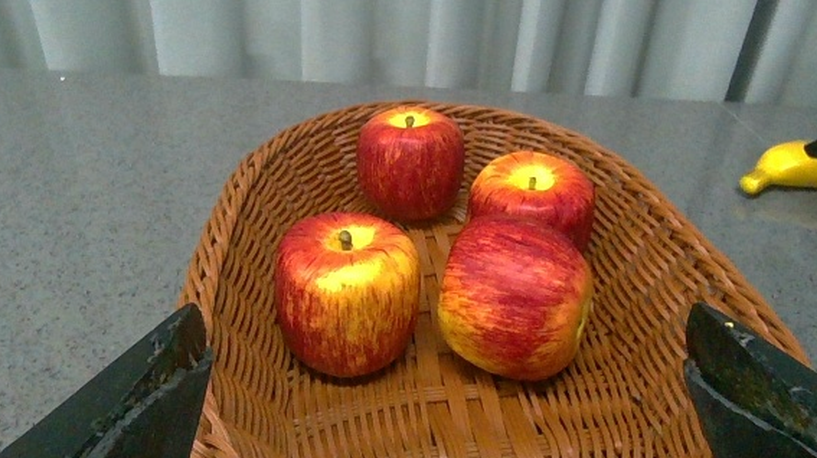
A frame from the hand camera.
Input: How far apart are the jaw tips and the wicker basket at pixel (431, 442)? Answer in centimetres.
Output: 16.0 cm
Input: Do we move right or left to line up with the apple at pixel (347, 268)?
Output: Left
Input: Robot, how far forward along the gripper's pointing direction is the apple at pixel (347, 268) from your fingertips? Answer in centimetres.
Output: 11.3 cm
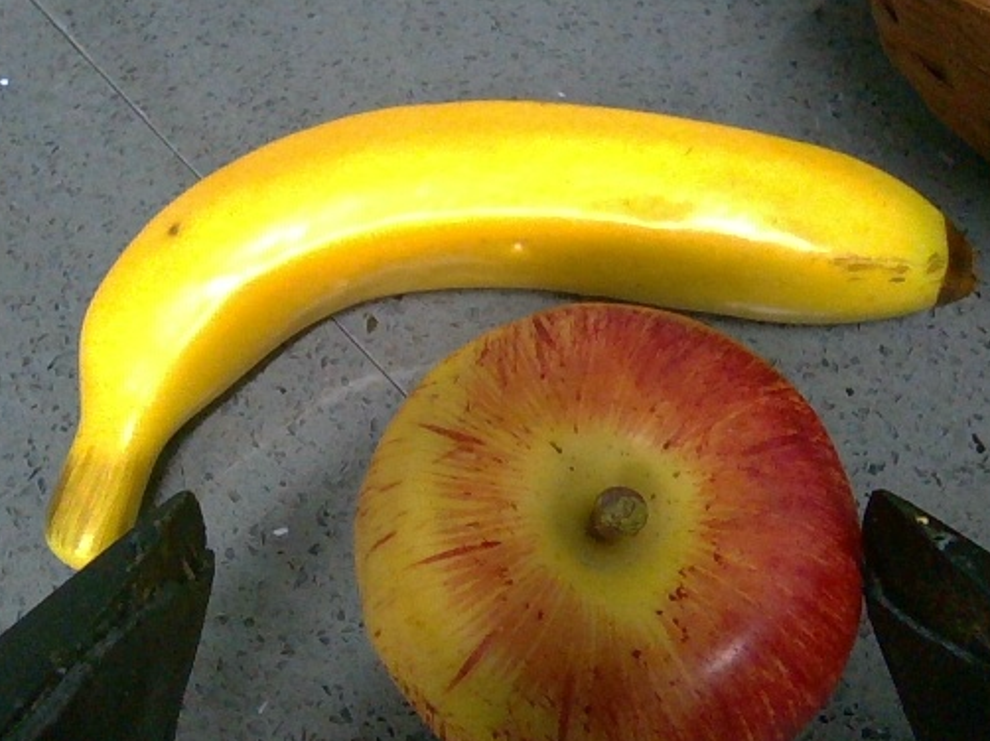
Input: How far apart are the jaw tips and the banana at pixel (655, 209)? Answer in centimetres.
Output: 7.7 cm
